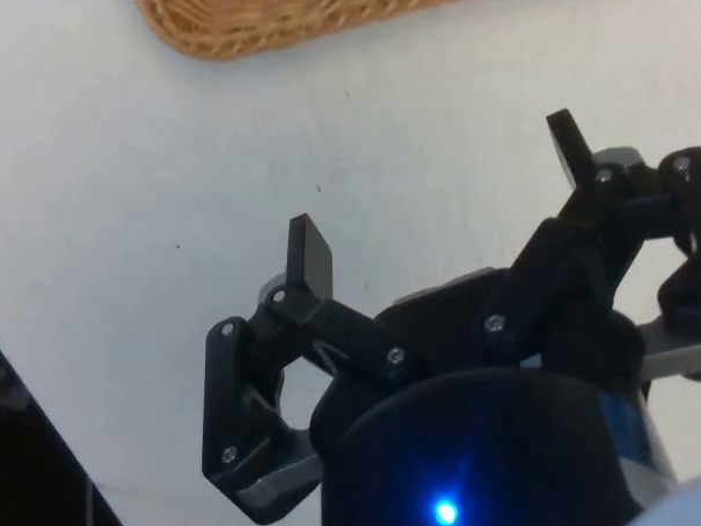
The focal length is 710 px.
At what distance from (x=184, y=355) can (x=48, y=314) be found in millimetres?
107

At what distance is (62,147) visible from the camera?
469 millimetres

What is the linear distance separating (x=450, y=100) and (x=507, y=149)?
0.165 ft

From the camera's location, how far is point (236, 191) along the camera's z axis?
18.92 inches

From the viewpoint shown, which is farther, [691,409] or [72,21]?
[691,409]

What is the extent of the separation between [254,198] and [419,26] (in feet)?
0.510

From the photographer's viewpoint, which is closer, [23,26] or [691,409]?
[23,26]

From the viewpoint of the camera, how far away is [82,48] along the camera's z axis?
0.431 meters

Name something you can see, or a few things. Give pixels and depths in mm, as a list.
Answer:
- wicker basket (284, 18): 367 mm

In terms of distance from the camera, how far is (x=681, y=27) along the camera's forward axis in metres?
0.411

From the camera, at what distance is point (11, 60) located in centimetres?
43.7

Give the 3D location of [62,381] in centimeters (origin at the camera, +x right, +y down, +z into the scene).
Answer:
(-23.9, 9.9, 58.9)

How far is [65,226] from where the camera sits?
503 millimetres

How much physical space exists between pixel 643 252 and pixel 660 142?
3.24 inches

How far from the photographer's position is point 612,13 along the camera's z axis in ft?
1.338

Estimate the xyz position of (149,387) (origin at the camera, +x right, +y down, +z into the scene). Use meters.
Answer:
(-0.167, 0.104, 0.588)

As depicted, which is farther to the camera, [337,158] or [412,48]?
[337,158]

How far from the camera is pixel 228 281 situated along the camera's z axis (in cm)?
52.3
